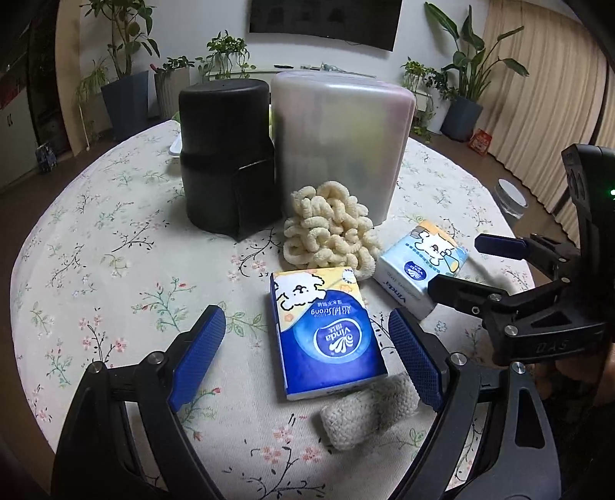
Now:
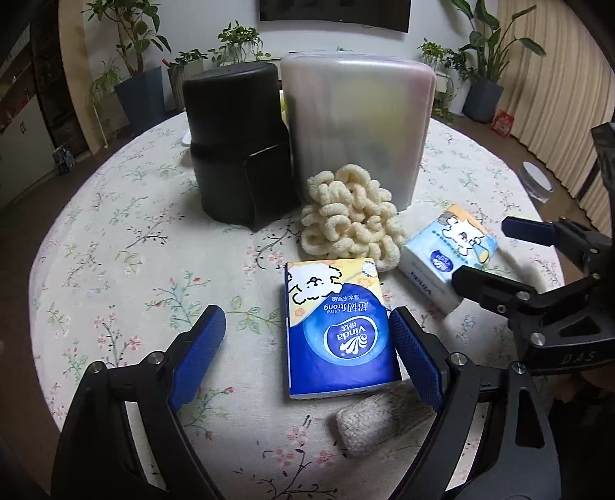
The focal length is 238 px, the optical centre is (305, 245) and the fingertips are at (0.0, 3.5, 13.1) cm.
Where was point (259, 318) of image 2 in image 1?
[243, 322]
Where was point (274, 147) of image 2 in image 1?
[262, 162]
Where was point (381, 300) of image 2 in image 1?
[362, 304]
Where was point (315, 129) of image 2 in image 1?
[300, 146]
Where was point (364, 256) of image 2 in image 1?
[342, 265]
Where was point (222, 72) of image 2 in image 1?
[217, 86]
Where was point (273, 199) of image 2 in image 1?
[258, 210]
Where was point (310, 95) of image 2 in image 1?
[297, 114]
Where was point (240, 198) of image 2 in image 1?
[226, 208]
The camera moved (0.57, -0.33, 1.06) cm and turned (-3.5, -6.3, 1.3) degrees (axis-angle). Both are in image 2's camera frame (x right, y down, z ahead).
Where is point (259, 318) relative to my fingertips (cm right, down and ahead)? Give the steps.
In image 1: (243, 322)
Lens distortion: too large to triangulate
Depth by eye ~ 13.6 cm
Right of the camera = (x - centre x) * depth / focal length = (259 - 305) * 13.6 / 238 = -2.6 cm
Down from the camera = (y - centre y) * depth / focal length = (318 - 245) * 13.6 / 238 = 4.2 cm
Offset = (right, down, depth) - fingertips = (-2.6, 4.2, 13.6) - (0.0, 3.5, 13.1) = (-2.6, 0.7, 0.5) cm
Between the fingers? maybe
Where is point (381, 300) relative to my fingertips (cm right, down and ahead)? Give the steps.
In image 1: (362, 304)
Lens distortion: too large to triangulate
Depth by eye ~ 11.6 cm
Right of the camera ~ 3.9 cm
Down from the camera ~ 2.8 cm
Offset = (right, down, depth) - fingertips = (3.9, 2.8, 11.6) - (0.0, 3.5, 13.1) = (3.9, -0.7, -1.5) cm
Between the fingers? maybe
